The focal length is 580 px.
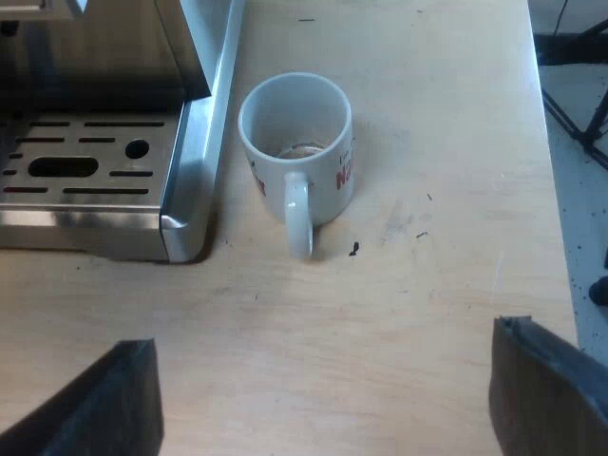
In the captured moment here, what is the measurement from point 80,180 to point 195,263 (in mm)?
108

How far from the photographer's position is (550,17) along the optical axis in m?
1.319

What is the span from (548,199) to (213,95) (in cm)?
29.0

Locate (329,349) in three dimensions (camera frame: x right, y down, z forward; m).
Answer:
(0.012, 0.082, 0.432)

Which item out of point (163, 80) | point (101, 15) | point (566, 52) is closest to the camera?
point (101, 15)

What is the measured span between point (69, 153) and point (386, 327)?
0.282 metres

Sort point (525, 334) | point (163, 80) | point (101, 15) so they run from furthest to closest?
point (163, 80) > point (101, 15) > point (525, 334)

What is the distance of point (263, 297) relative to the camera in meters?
0.455

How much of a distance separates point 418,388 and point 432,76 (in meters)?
0.294

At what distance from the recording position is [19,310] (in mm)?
464

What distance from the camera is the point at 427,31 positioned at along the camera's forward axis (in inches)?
22.65

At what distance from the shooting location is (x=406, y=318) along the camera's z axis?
0.439m

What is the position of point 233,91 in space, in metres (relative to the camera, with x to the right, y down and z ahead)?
(-0.076, -0.140, 0.555)

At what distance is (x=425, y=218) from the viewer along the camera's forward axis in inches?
18.82

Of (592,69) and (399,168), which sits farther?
(592,69)

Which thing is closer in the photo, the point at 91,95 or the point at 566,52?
the point at 91,95

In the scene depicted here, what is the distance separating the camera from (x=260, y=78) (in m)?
0.561

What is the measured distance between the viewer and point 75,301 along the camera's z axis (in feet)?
1.523

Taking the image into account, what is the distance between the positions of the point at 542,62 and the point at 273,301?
1.257m

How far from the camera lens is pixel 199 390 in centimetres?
42.4

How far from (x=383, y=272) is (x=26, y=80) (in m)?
0.330

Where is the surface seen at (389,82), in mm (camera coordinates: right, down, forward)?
(73, -148, 549)
